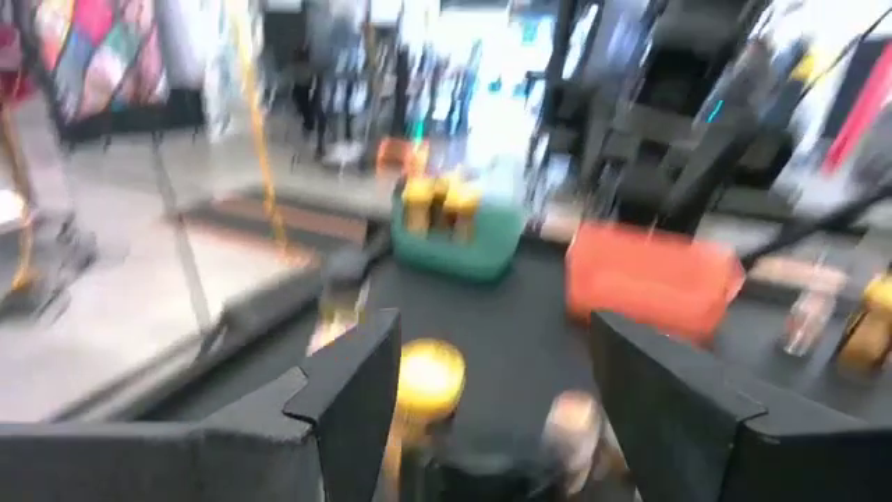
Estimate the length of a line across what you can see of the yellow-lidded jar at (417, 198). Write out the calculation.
Physical span ~ 8.7 cm
Opposite edges: (417, 179), (417, 233)
Span in the image = 233 - 179 = 54 px
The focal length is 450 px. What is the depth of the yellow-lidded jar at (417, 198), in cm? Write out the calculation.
Depth = focal length * physical span / span in the image = 450 * 8.7 / 54 = 72.5 cm
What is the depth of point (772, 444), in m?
0.057
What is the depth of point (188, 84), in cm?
459.7
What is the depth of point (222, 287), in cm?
228.3
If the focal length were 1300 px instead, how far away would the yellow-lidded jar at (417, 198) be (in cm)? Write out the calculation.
Depth = focal length * physical span / span in the image = 1300 * 8.7 / 54 = 209.4 cm
